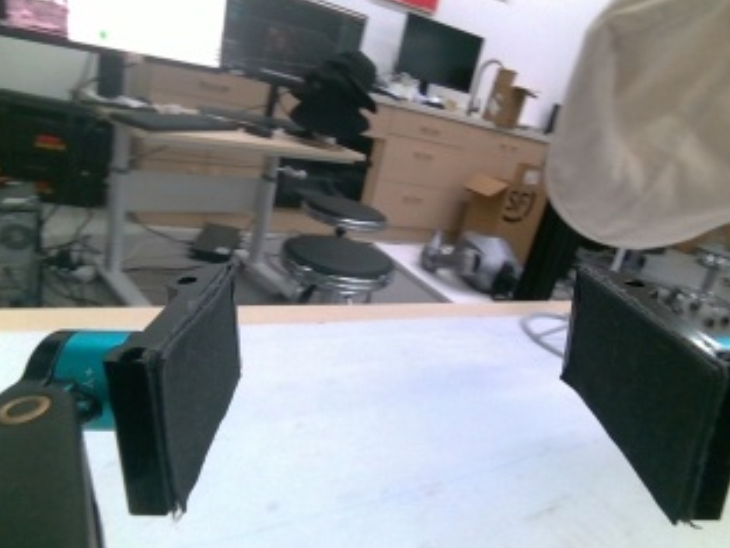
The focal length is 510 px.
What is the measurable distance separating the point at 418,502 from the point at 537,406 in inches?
6.85

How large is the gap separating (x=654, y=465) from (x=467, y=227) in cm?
339.0

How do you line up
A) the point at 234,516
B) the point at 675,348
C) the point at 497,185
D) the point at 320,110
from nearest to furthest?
the point at 675,348 < the point at 234,516 < the point at 320,110 < the point at 497,185

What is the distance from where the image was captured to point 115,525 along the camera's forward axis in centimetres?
22.8

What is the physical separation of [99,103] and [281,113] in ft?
2.563

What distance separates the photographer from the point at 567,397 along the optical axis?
1.474ft

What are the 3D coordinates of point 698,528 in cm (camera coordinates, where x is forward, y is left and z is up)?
(32.5, -21.2, -16.2)

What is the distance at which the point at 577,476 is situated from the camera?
0.345 metres

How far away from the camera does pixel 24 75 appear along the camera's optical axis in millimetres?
2513

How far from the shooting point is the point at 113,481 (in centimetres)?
25.0

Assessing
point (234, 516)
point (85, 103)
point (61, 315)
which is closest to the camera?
point (234, 516)

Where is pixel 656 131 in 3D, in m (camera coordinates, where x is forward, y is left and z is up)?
(0.397, -0.228, 0.111)

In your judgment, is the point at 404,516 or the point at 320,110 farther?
the point at 320,110

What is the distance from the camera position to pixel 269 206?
81.66 inches

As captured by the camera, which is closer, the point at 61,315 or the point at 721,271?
the point at 61,315

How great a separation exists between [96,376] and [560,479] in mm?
336

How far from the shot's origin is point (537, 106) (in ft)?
13.087

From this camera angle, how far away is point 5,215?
1378 mm

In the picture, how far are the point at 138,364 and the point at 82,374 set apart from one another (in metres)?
0.014

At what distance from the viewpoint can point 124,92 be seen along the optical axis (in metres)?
1.617

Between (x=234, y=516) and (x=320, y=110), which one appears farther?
(x=320, y=110)

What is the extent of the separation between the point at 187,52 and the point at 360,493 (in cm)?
162.9

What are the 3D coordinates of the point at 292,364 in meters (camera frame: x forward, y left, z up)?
(0.391, 0.056, -0.070)
